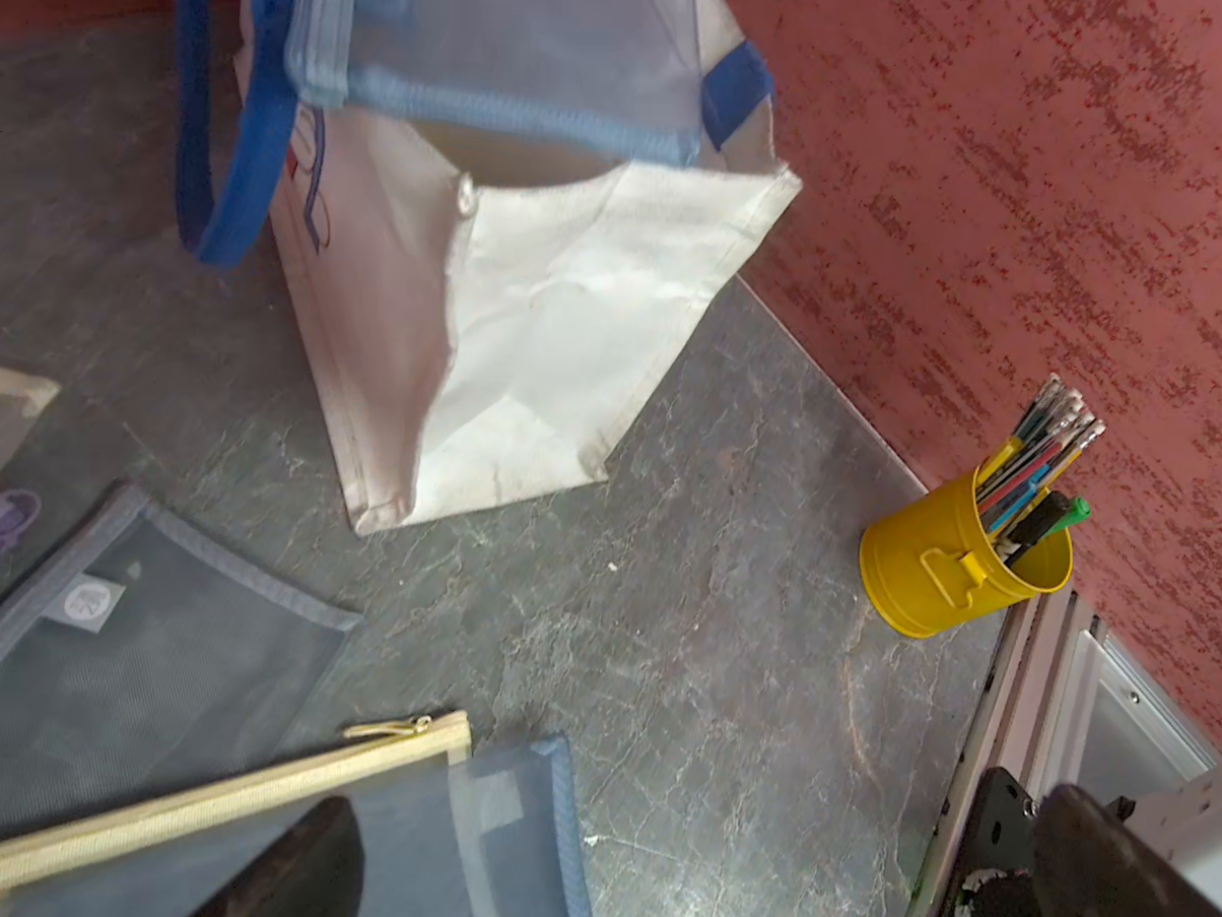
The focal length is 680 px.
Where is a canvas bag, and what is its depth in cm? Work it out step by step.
Location: (508, 275)
Edges: (230, 169), (762, 239)
Size in pixels = √((762 − 230)² + (239 − 169)²) = 537 px
Real size ≈ 19.8 cm
Depth = focal length × real size / size in pixels = 680 × 19.8 / 537 = 25.1 cm
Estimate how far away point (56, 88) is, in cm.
38.5
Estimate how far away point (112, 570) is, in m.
0.305
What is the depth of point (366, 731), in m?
0.324
